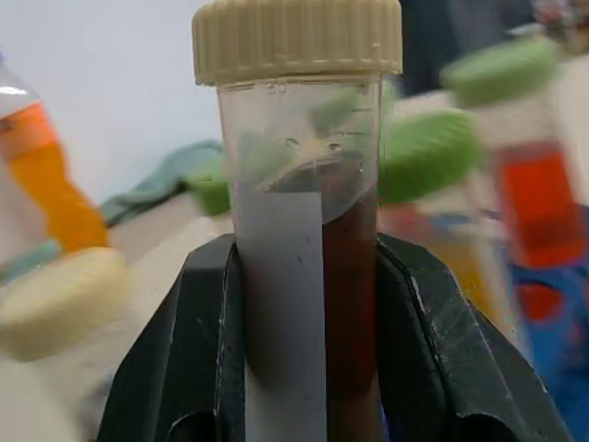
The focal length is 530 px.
(1) Seen from the camera, which is farther off, the spot at pixel (427, 382) or the spot at pixel (580, 352)?
Solution: spot at pixel (580, 352)
(2) Distance of the spot at pixel (530, 126) from the lens? [cm] Just the number.
Solution: 17.4
(3) From where this photo was taken, how far away is the spot at pixel (425, 354)? [cm] Just the number.
Solution: 6.5
(4) Estimate, in the real 3D scene, the distance from the spot at pixel (425, 354) to the spot at pixel (368, 112). [cm] Just the number.
Solution: 3.4
